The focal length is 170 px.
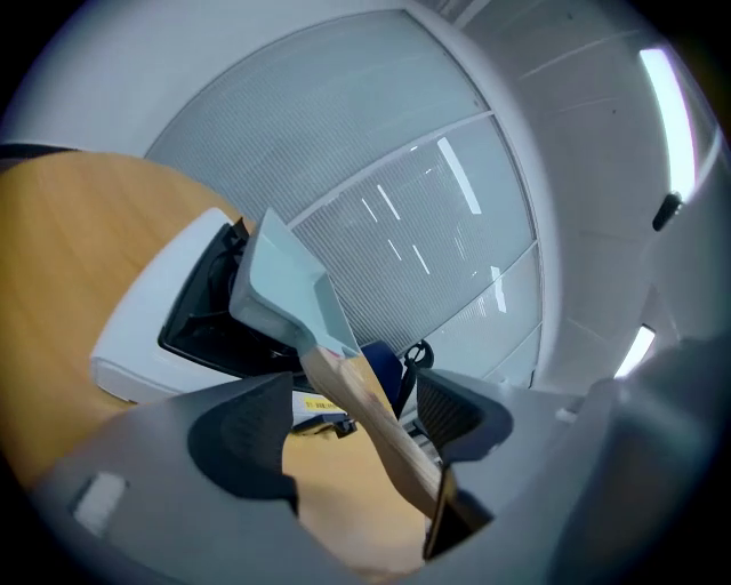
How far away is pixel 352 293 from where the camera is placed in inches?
39.22

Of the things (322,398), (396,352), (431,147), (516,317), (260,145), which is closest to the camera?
(322,398)

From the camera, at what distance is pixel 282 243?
244mm

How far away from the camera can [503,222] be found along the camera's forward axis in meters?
1.020

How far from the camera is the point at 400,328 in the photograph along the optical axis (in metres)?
1.133

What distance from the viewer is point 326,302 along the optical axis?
273 mm

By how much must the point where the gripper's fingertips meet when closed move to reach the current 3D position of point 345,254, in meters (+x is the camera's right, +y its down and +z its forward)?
(-0.106, -0.256, 0.808)

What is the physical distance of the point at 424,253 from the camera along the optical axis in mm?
992

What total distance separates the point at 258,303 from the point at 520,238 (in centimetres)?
173.5

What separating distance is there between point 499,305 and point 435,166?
122.2cm

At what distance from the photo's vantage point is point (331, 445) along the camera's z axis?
0.768 feet

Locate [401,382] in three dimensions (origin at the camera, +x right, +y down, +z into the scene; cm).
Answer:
(22.4, 53.8, 93.9)

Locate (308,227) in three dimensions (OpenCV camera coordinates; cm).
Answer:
(-28.2, -32.9, 84.0)

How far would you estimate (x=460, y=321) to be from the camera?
4.004ft

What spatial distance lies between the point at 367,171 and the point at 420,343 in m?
0.998

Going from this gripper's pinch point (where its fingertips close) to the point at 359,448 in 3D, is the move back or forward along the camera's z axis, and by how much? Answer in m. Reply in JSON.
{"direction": "forward", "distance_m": 0.181}

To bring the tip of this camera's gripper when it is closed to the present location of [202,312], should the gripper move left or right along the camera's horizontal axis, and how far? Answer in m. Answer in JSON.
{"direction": "left", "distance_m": 0.130}

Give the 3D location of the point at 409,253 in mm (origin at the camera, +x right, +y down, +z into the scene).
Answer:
(268, -225, 976)

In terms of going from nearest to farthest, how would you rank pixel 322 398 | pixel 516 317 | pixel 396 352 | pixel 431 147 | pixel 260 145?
1. pixel 322 398
2. pixel 260 145
3. pixel 431 147
4. pixel 396 352
5. pixel 516 317

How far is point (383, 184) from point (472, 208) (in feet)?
2.016

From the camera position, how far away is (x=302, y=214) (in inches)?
31.77

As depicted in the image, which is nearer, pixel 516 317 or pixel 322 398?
pixel 322 398

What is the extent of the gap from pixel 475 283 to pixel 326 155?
1.260m

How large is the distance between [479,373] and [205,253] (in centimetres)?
215.6

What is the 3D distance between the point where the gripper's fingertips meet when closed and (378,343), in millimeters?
993

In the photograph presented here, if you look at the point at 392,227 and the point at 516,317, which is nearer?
the point at 392,227
